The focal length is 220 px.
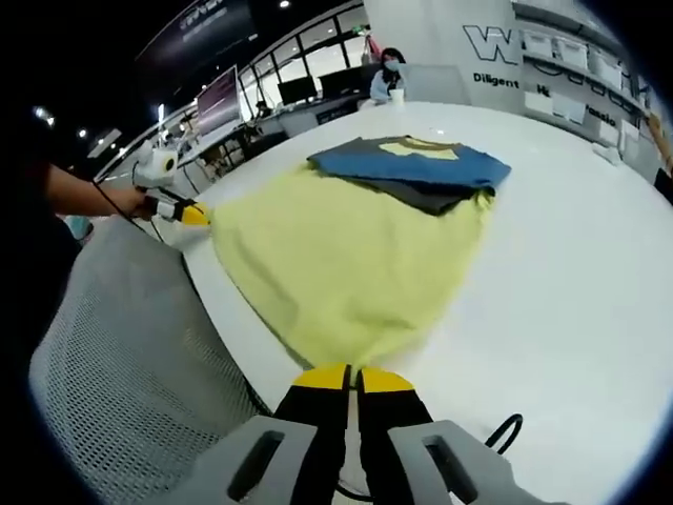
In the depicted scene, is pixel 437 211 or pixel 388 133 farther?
pixel 388 133

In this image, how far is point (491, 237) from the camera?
0.610 ft

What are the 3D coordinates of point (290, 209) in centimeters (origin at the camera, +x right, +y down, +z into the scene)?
(-8.1, -7.3, 29.4)

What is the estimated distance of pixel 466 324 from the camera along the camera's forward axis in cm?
13.8

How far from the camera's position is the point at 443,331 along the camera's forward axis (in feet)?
0.46

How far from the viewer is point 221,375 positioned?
0.482 ft

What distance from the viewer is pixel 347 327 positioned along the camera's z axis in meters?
0.15

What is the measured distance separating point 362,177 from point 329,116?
217.0 cm

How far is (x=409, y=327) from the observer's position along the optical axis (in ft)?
0.47

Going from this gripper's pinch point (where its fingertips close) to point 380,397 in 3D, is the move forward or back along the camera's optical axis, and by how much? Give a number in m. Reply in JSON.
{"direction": "back", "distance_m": 0.051}

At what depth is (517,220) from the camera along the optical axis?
0.633 feet

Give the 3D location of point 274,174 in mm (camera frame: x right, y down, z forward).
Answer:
(-159, -191, 433)

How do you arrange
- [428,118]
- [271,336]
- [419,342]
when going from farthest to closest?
1. [428,118]
2. [271,336]
3. [419,342]

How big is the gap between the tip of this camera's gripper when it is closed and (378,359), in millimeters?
11

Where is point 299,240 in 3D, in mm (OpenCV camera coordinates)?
(-55, -25, 240)

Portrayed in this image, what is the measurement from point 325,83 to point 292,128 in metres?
1.74

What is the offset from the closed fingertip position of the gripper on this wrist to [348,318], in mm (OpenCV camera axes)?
(-12, -16, 29)

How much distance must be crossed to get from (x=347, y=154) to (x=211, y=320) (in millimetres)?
354

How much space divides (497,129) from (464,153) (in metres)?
0.30

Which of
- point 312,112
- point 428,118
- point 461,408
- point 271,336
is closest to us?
point 461,408

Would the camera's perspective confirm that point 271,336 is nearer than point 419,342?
No

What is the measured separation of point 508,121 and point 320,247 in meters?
0.81

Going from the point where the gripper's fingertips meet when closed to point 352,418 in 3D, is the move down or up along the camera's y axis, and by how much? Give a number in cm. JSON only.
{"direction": "down", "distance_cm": 4.0}

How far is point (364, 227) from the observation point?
0.759 ft

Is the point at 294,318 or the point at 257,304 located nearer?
the point at 294,318

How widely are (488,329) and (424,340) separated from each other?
0.05m

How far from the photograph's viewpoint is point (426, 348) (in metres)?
0.13
